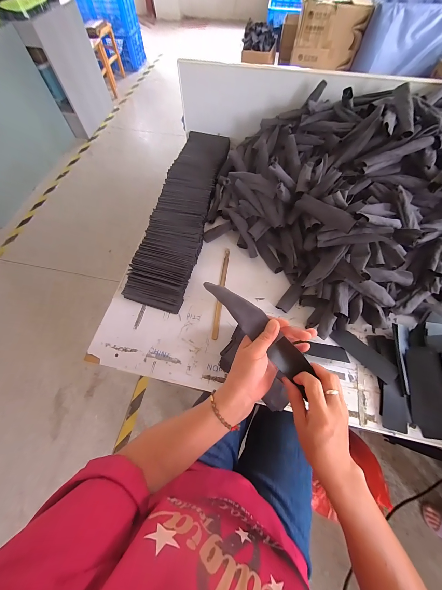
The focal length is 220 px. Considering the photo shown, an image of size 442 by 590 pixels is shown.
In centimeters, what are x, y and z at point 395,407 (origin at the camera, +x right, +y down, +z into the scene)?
(36.3, 23.5, 45.7)

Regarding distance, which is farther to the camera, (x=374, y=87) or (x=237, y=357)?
(x=374, y=87)

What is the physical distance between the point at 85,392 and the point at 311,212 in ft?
4.489

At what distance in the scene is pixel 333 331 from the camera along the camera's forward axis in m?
0.536

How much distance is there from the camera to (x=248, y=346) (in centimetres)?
32.6

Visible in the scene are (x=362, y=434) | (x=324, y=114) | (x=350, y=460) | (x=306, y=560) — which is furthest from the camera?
(x=362, y=434)

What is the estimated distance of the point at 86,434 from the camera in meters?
1.099

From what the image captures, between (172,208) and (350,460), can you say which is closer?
(350,460)

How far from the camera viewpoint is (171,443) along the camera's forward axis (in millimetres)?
322

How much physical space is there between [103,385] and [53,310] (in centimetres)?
76.4

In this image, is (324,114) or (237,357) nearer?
(237,357)

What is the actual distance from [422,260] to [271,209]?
402mm

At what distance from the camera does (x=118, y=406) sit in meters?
1.158

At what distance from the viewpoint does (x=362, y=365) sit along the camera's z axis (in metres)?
0.507

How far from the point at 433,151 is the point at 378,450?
124.4 cm

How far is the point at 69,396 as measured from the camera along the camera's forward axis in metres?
1.206

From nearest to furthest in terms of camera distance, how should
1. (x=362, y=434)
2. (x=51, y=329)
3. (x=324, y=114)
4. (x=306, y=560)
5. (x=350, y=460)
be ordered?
(x=350, y=460), (x=306, y=560), (x=324, y=114), (x=362, y=434), (x=51, y=329)

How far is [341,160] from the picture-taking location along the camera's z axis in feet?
1.998

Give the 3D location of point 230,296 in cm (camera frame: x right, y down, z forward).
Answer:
(1.5, 0.2, 35.1)

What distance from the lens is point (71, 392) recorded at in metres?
1.212

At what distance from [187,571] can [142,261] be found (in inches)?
21.36

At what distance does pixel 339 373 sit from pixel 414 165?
0.569 m

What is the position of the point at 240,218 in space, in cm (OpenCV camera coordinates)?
(5.4, -21.0, 60.1)
